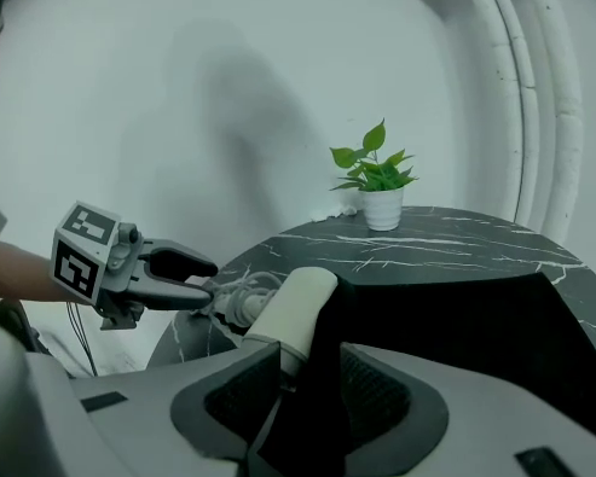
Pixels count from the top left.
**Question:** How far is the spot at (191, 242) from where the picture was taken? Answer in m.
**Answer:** 0.512 m

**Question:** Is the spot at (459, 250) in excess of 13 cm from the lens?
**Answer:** Yes

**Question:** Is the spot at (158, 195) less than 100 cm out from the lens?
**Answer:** Yes

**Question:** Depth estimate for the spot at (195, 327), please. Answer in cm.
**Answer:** 25.0 cm

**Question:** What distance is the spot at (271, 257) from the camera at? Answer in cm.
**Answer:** 41.7 cm

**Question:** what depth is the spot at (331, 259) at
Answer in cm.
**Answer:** 34.8 cm

